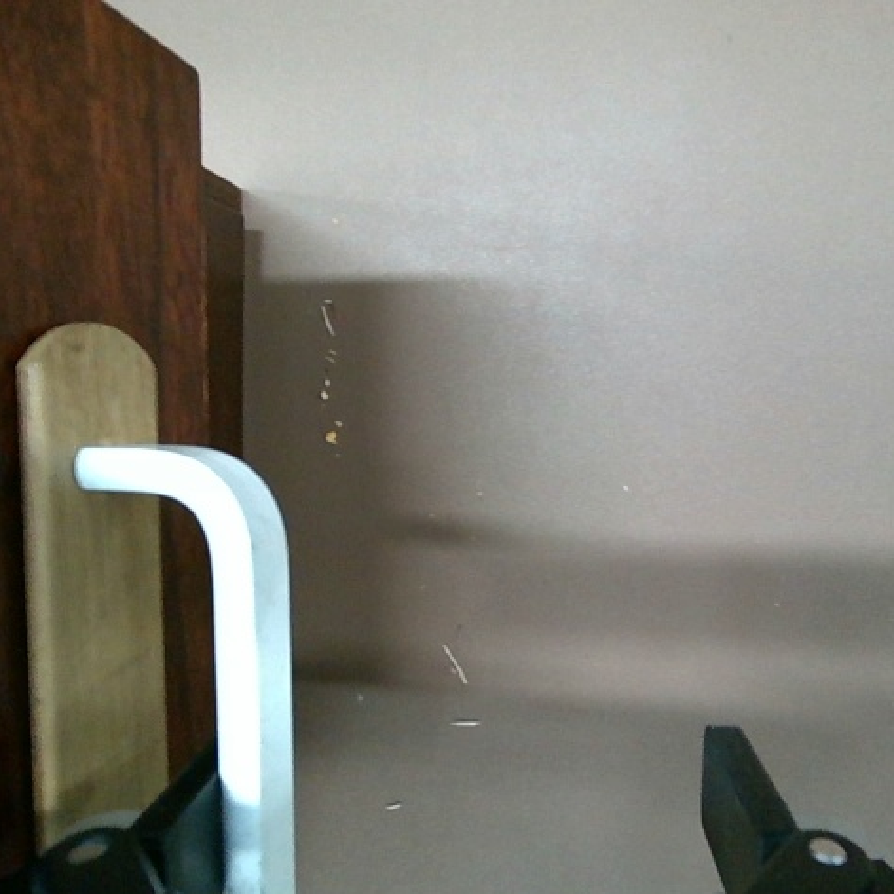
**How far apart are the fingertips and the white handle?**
82 mm

